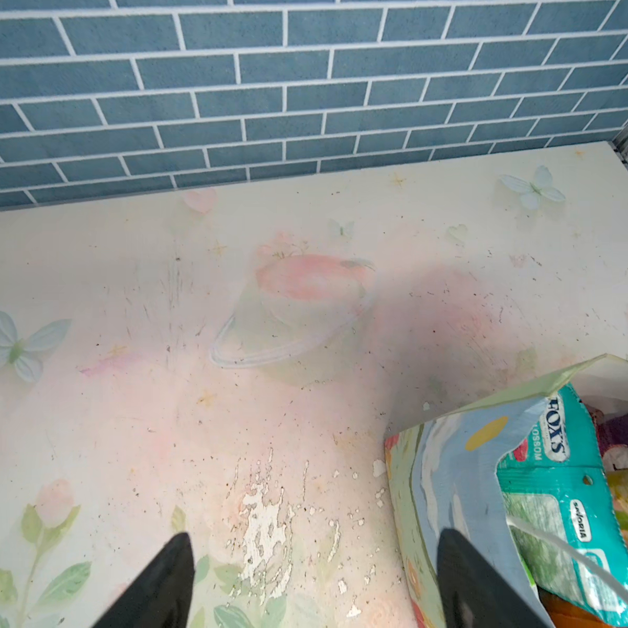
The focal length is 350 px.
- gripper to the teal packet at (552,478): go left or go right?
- Right.
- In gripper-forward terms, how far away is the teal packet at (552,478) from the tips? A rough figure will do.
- Something like 4in.
